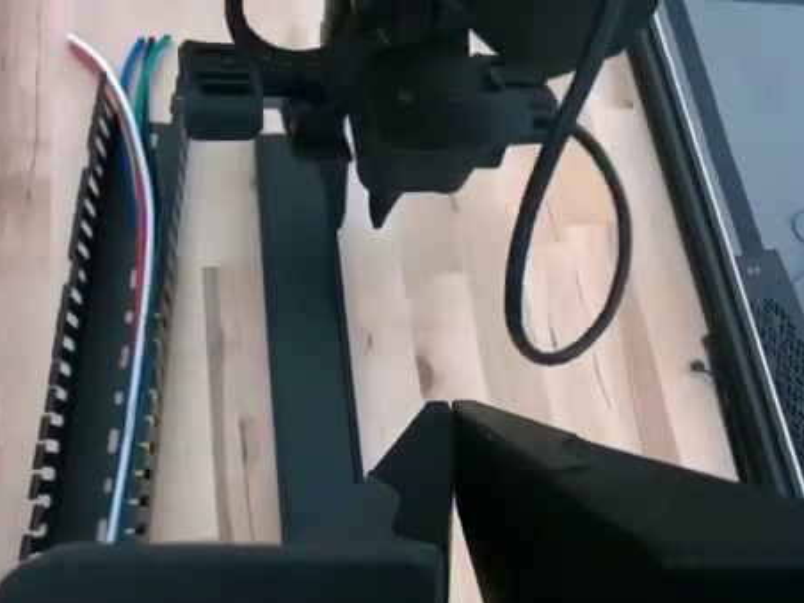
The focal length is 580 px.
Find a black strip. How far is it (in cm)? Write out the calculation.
Location: (310, 365)
Opposite edges: (270, 339), (346, 333)
Span in the image = √((346 − 270)² + (339 − 333)²) = 76 px
Real span ≈ 4.9 cm
Distance from the camera = focal length × real span / span in the image = 580 × 4.9 / 76 = 37.4 cm
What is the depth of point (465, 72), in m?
0.23
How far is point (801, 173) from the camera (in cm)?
166.2
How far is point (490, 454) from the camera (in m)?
0.08
